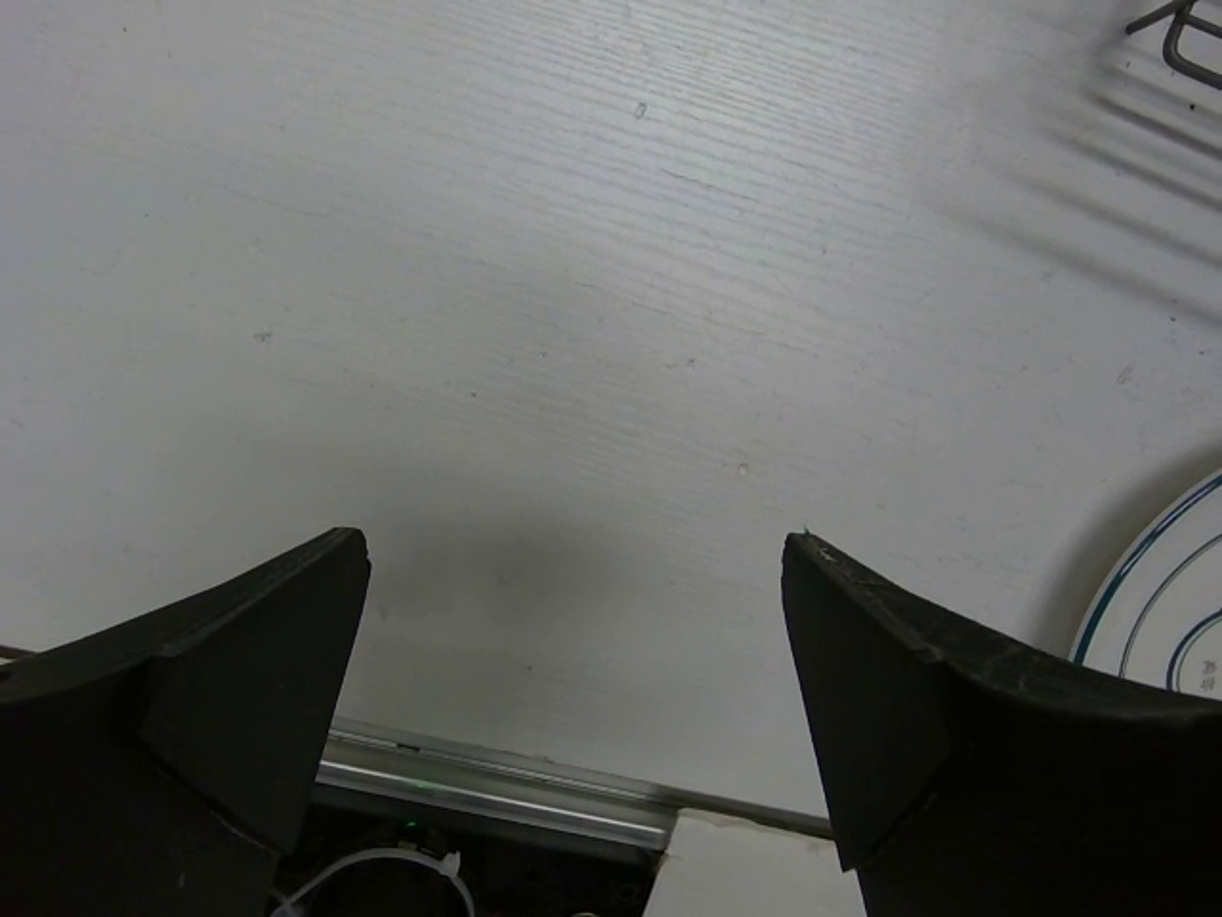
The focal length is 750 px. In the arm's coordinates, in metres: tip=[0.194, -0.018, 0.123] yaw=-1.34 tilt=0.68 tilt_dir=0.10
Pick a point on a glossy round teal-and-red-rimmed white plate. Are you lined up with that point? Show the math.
Glossy round teal-and-red-rimmed white plate: at (1152, 629)
Where the gripper would land, going straight down: (551, 444)
Error right in the picture ≈ 0.235 m
Error up in the picture ≈ -0.077 m
Picture right, in the arm's axes = (cos(yaw), sin(yaw)) = (cos(-1.34), sin(-1.34)) = (0.229, -0.973)
Picture up, in the arm's axes = (-sin(yaw), cos(yaw)) = (0.973, 0.229)
Move = error right · picture right + error up · picture up = 0.235 · (0.229, -0.973) + (-0.077) · (0.973, 0.229) = (-0.021, -0.246) m
Target = tip + move = (0.194, -0.018) + (-0.021, -0.246) = (0.173, -0.264) m
Length of the move = √((-0.021)² + (-0.246)²) = 0.247 m
Lined up (within 0.02 m)? 0.247 ≥ 0.02, so no
